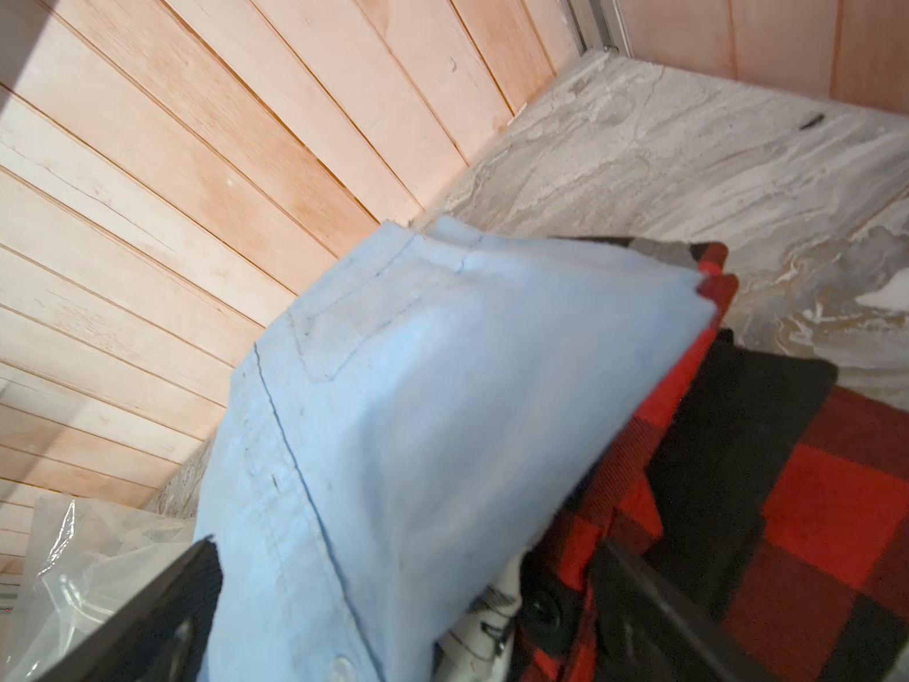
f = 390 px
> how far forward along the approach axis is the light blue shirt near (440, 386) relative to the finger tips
In the pointing direction, the distance still to close between the jaws and the light blue shirt near (440, 386) is 45 millimetres.
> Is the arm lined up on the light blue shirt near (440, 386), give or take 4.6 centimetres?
yes
